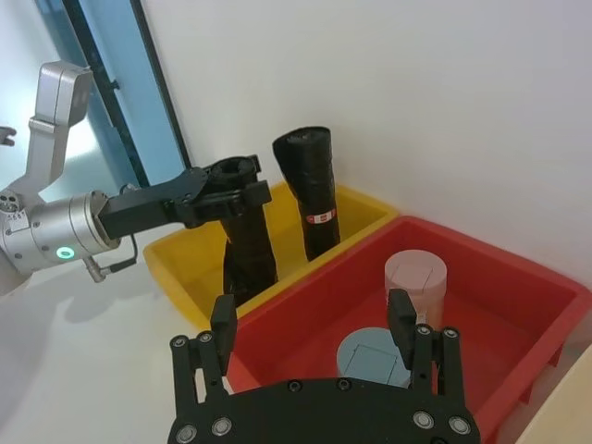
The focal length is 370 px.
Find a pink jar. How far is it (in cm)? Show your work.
Pixel: (414, 277)
Opposite edges: (385, 282), (445, 291)
Size in pixels = √((445 − 385)² + (291 − 282)²) = 61 px
Real size ≈ 4.7 cm
Distance from the camera = focal length × real size / size in pixels = 370 × 4.7 / 61 = 28.5 cm
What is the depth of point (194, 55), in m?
0.615
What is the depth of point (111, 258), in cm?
51.7
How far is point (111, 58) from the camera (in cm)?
123.0
